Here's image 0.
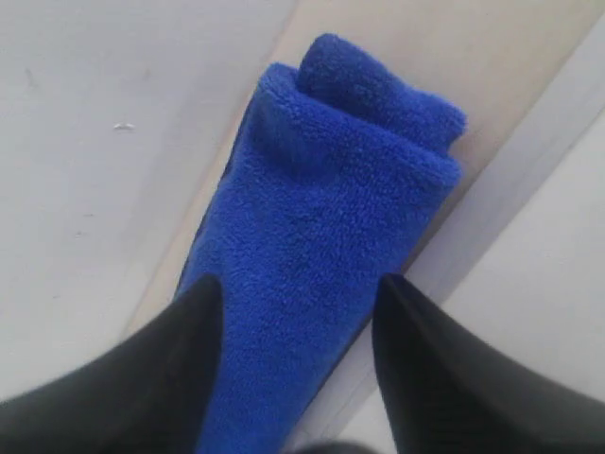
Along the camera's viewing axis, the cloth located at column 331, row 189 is 14.1 cm out.
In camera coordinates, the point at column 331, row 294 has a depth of 14.8 cm.
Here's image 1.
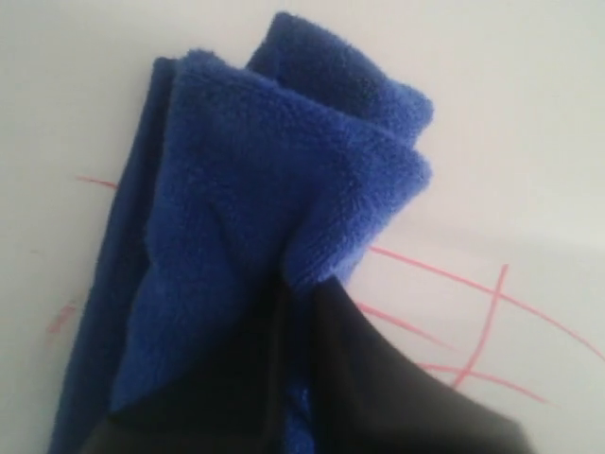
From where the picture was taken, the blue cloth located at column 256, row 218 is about 10.8 cm away.
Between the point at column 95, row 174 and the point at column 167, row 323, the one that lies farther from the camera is the point at column 95, row 174.
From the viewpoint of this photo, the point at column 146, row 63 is 13.7 cm away.
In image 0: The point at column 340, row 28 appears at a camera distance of 18.6 cm.
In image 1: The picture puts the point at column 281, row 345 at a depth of 8.3 cm.
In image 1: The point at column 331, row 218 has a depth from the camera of 10.5 cm.
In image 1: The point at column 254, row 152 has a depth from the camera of 10.6 cm.
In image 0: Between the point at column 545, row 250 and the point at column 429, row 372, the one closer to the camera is the point at column 429, row 372.
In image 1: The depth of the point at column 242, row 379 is 6.8 cm.
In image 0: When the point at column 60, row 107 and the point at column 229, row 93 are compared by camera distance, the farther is the point at column 229, row 93.
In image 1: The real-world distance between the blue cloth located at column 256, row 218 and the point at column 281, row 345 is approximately 3.4 cm.
